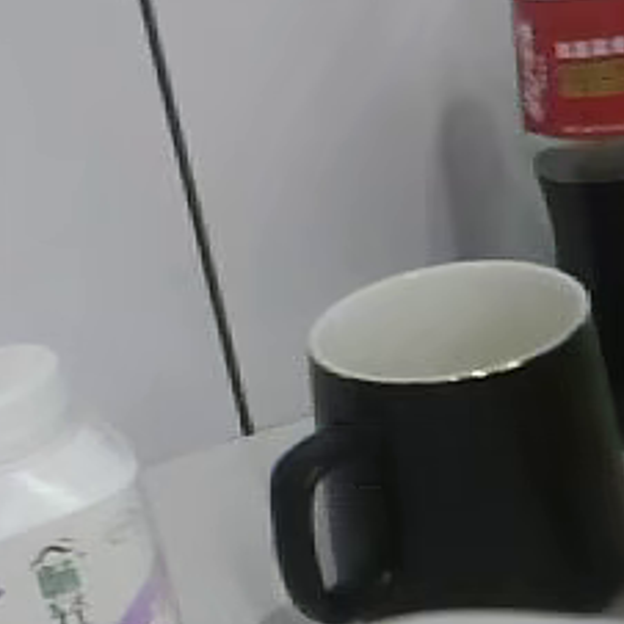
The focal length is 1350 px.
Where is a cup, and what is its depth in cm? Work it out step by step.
Location: (465, 456)
Edge pixels: (293, 449), (613, 431)
Size in pixels = √((613 - 293)² + (449 - 431)²) = 321 px
True size ≈ 9.1 cm
Depth = focal length · true size / size in pixels = 1350 · 9.1 / 321 = 38.3 cm
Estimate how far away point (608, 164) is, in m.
0.428
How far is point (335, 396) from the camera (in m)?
0.373
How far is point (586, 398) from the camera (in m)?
0.370
